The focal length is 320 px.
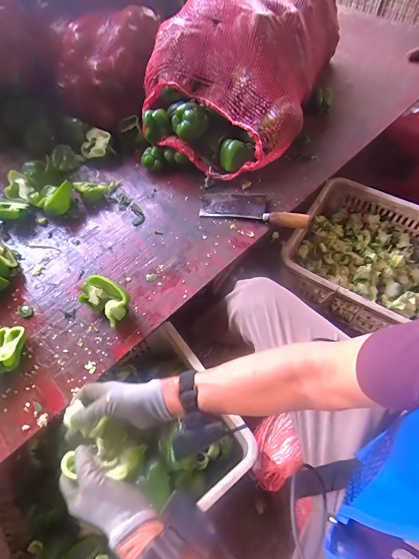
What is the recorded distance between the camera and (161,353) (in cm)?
82.4

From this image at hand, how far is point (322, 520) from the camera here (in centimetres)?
43.8

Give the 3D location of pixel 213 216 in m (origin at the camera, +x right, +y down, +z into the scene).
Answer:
(0.010, -0.154, 0.793)

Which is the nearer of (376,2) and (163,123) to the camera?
(163,123)

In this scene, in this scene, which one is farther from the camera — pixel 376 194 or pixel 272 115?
pixel 376 194

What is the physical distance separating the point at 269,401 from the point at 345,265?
0.63 meters

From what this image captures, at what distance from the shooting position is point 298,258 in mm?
936

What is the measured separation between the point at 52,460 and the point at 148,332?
39.4cm

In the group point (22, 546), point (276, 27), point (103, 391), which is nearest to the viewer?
point (103, 391)

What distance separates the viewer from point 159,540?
36.5 centimetres

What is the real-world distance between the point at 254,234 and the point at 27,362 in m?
0.54

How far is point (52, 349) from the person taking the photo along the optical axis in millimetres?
612

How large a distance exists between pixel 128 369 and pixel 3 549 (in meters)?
0.41

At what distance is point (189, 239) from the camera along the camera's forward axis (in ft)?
2.48

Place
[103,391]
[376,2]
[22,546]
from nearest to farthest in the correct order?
1. [103,391]
2. [22,546]
3. [376,2]

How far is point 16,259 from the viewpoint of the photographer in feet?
2.41

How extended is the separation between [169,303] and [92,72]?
2.148ft

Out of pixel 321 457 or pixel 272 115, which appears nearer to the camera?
pixel 321 457

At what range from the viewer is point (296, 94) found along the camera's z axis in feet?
2.74

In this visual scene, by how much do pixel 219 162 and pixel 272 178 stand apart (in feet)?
0.48

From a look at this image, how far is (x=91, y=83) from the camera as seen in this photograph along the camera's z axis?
85.2cm

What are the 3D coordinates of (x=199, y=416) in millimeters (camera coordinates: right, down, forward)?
(-14, 179, 422)

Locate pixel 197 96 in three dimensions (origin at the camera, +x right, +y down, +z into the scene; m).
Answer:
(-0.030, -0.459, 0.810)
